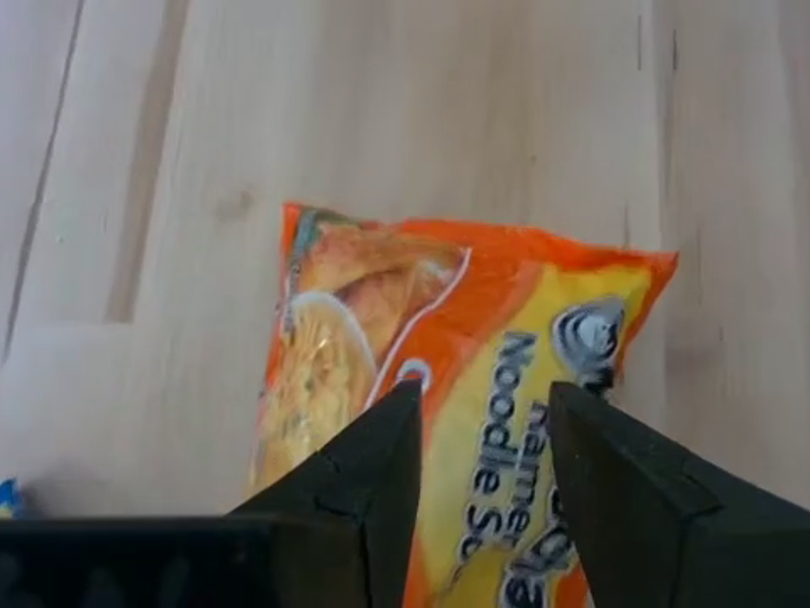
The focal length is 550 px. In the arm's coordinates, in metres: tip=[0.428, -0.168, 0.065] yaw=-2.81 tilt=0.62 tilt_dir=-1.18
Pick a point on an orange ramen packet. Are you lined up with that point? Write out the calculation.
Orange ramen packet: at (458, 365)
Going straight down, the gripper lands at: (483, 413)
Offset right in the picture ≈ -0.005 m
Offset up in the picture ≈ 0.012 m
Picture right, in the arm's axes = (cos(yaw), sin(yaw)) = (cos(-2.81), sin(-2.81)) = (-0.946, -0.326)
Picture up, in the arm's axes = (-sin(yaw), cos(yaw)) = (0.326, -0.946)
Move = offset right · picture right + offset up · picture up = -0.005 · (-0.946, -0.326) + 0.012 · (0.326, -0.946) = (0.009, -0.010) m
Goal = tip + move = (0.428, -0.168) + (0.009, -0.010) = (0.437, -0.178) m
Length of the move = √(0.009² + (-0.010)²) = 0.013 m
Lined up (within 0.02 m)? 0.013 < 0.02, so yes
